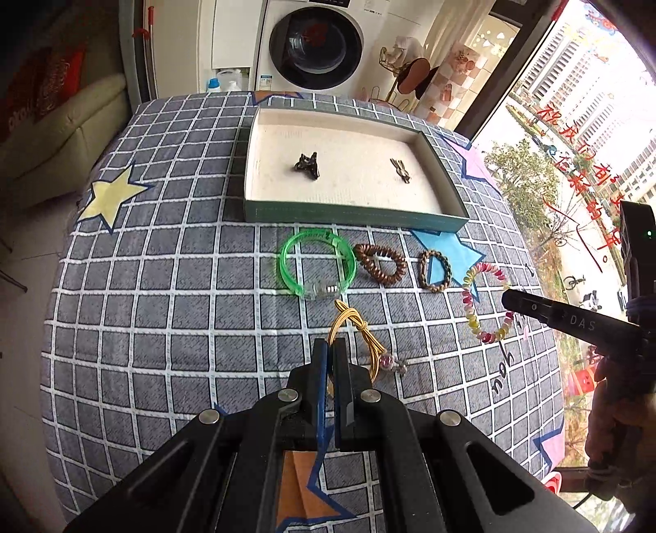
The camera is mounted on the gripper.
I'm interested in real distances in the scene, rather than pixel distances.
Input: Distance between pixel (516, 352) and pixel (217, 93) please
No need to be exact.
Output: 68 cm
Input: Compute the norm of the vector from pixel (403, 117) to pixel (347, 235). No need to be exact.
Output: 38 cm
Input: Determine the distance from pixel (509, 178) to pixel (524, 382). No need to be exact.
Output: 124 cm
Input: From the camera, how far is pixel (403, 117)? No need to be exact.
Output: 45 cm
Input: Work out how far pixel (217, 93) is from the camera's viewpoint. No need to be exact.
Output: 36 cm
